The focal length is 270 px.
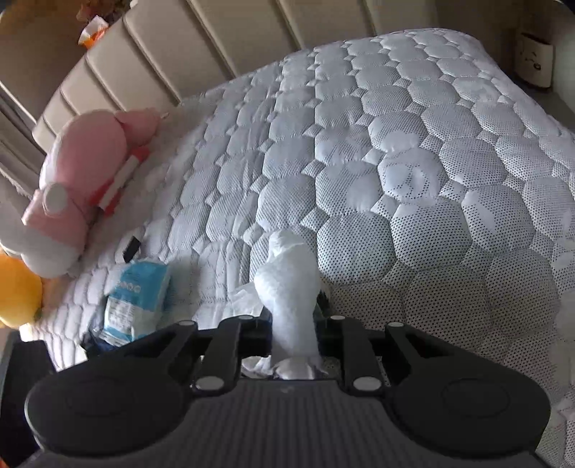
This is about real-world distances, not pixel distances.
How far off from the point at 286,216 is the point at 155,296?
17.1cm

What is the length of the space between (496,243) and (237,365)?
0.222 meters

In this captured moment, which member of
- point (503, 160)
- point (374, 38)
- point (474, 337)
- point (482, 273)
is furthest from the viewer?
point (374, 38)

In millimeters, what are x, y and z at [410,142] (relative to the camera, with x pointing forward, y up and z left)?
(261, 113, -135)

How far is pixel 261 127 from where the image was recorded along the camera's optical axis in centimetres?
38.3

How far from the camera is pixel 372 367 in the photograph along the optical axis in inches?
2.49

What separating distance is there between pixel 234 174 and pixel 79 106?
775 millimetres

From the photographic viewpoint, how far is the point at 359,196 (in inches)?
10.11

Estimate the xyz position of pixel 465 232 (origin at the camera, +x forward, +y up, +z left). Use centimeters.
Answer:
(19.5, 1.0, -15.2)

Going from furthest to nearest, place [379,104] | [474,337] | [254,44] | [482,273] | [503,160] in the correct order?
[254,44] > [379,104] > [503,160] > [482,273] > [474,337]

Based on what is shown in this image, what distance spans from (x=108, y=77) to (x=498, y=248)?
94.0cm

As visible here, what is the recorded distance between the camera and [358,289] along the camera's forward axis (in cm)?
21.5

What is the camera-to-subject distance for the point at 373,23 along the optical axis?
16.83 inches

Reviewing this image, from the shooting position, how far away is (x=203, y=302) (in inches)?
10.68

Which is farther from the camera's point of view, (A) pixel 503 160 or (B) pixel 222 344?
(A) pixel 503 160

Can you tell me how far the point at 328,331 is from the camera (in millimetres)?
94

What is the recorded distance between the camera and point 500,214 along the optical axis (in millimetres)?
182

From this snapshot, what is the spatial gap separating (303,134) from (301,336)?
0.302 meters

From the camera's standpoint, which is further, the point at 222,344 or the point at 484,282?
the point at 484,282

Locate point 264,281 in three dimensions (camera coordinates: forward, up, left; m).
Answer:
(0.115, -0.016, 0.011)

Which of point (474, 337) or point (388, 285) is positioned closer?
point (474, 337)

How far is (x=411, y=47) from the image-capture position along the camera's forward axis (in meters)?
0.356

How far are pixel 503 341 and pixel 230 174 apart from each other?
1.200ft
